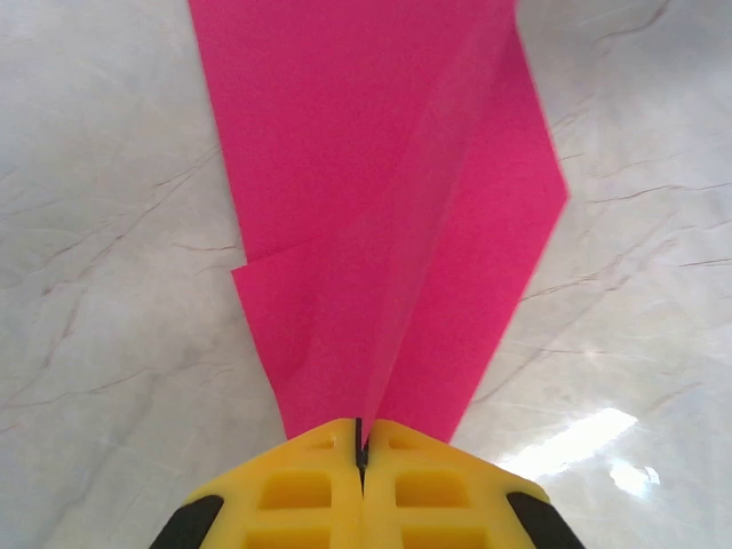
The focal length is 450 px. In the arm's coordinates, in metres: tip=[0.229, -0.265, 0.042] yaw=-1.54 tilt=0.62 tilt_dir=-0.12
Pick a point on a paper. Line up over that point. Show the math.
Paper: pixel (378, 206)
Going straight down, the gripper lands at: (351, 424)
Offset right in the picture ≈ 0.007 m
Offset up in the picture ≈ 0.060 m
Picture right, in the arm's axes = (cos(yaw), sin(yaw)) = (cos(-1.54), sin(-1.54)) = (0.031, -1.000)
Picture up, in the arm's axes = (-sin(yaw), cos(yaw)) = (1.000, 0.031)
Move = offset right * picture right + offset up * picture up = 0.007 * (0.031, -1.000) + 0.060 * (1.000, 0.031) = (0.060, -0.005) m
New position = tip + move = (0.229, -0.265) + (0.060, -0.005) = (0.289, -0.270) m
Length of the move = sqrt(0.060^2 + (-0.005)^2) = 0.060 m
Already lined up (within 0.02 m)? 0.060 >= 0.02, so no
